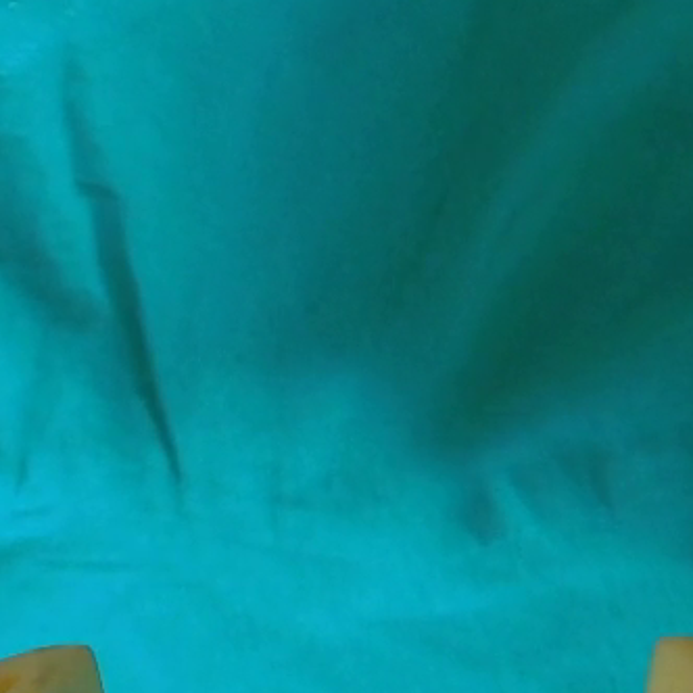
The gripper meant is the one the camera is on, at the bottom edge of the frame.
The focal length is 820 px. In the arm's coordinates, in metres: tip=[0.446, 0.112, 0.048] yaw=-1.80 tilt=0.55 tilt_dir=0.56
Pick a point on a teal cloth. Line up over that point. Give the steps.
Teal cloth: at (431, 312)
Where the gripper would land: (460, 588)
Offset right in the image ≈ -0.004 m
Offset up in the image ≈ 0.042 m
Image right, in the arm's axes = (cos(yaw), sin(yaw)) = (cos(-1.80), sin(-1.80)) = (-0.227, -0.974)
Image up, in the arm's axes = (-sin(yaw), cos(yaw)) = (0.974, -0.227)
Move = offset right × image right + offset up × image up = -0.004 × (-0.227, -0.974) + 0.042 × (0.974, -0.227) = (0.042, -0.006) m
Goal = tip + move = (0.446, 0.112) + (0.042, -0.006) = (0.488, 0.106) m
Length of the move = √(0.042² + (-0.006)²) = 0.042 m
Lined up already (within 0.02 m)? 0.042 ≥ 0.02, so no
